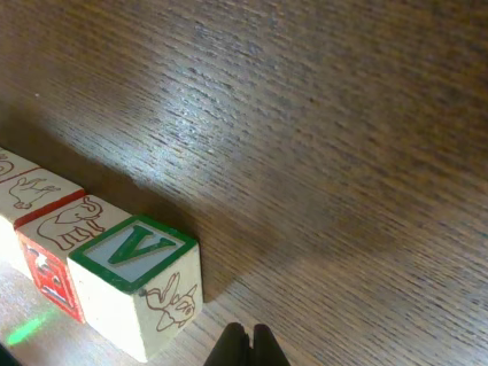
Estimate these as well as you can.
the pale block at pixel [136, 267] width estimate: 4 cm
the elephant block at pixel [51, 235] range from camera: 12 cm
distance between the pale block at pixel [136, 267] and the line drawing at pixel [176, 304]: 2 cm
the pale block at pixel [136, 267] depth value: 11 cm
